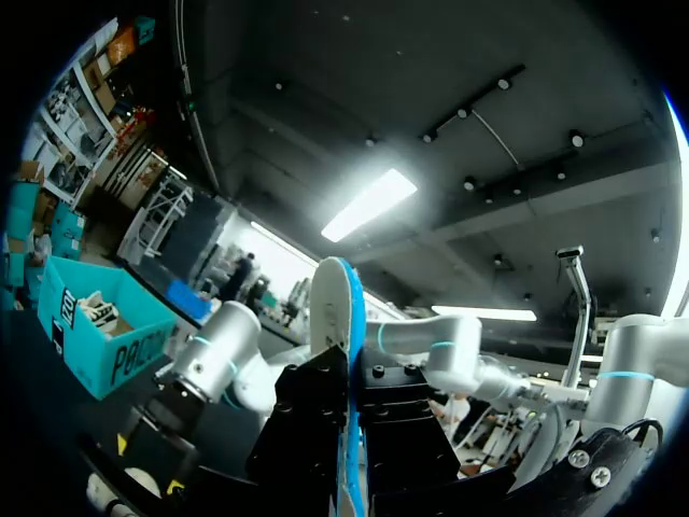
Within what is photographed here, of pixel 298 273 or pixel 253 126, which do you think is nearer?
pixel 253 126

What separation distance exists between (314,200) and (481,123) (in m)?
2.66

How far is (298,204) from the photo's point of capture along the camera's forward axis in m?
3.74

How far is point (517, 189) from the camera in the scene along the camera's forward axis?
5.049ft

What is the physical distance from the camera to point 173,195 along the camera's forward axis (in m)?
2.90

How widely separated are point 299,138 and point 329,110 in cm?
64.4

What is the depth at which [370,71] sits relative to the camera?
4.390 feet

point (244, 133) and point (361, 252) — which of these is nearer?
point (244, 133)

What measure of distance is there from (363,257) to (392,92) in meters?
2.83

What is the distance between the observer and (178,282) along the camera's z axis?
1232mm

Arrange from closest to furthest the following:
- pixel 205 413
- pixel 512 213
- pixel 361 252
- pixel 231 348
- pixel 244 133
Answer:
pixel 231 348, pixel 205 413, pixel 512 213, pixel 244 133, pixel 361 252

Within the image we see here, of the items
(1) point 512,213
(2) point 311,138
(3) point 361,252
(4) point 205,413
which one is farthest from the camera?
(3) point 361,252

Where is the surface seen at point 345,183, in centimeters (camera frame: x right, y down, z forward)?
(-7.0, -103.6, 278.9)

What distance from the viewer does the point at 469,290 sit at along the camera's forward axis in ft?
11.36

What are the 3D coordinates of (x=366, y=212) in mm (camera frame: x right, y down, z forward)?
(174, -561, 2418)

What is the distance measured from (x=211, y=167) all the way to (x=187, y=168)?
1.991 feet

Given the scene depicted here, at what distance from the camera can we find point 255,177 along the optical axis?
358.2 cm

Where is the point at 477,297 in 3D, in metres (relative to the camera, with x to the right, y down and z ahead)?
(2.219, 0.580, 3.515)

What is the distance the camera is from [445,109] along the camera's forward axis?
137.9cm

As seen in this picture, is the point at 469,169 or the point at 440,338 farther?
the point at 469,169

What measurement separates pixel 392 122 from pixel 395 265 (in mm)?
2612

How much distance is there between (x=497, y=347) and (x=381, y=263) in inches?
138.13

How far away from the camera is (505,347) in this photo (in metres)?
4.21
